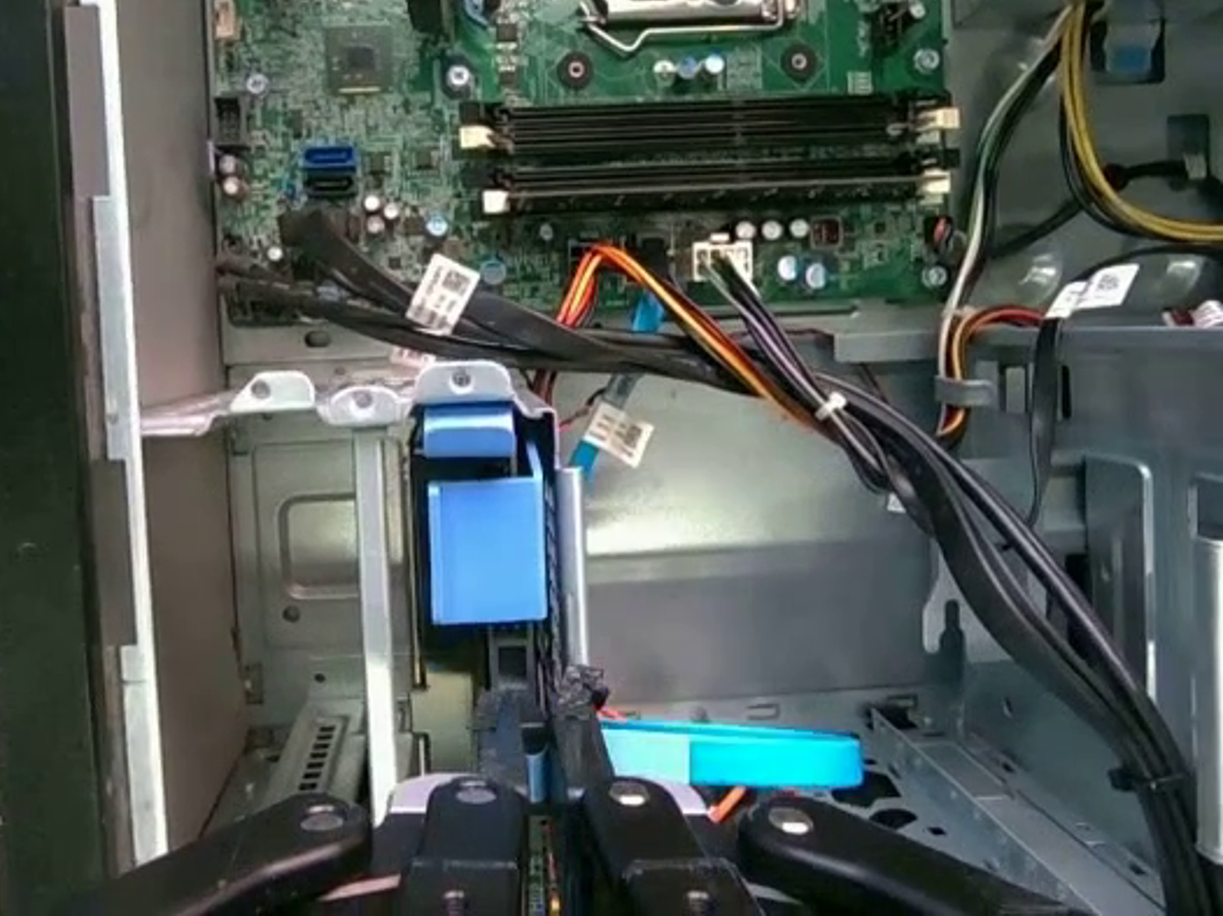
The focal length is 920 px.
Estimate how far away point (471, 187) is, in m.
0.29
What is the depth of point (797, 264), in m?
0.31
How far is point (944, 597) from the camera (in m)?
0.27
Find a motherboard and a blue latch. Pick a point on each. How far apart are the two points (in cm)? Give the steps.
Motherboard: pixel (527, 31), depth ≈ 30.3 cm
Blue latch: pixel (651, 751), depth ≈ 16.1 cm
Offset in the image plane ≈ 17.8 cm
Depth offset = 30.3 − 16.1 = 14.2 cm
Distance = √(offset in the image plane² + depth offset²) = √(17.8² + 14.2²) = 22.8 cm
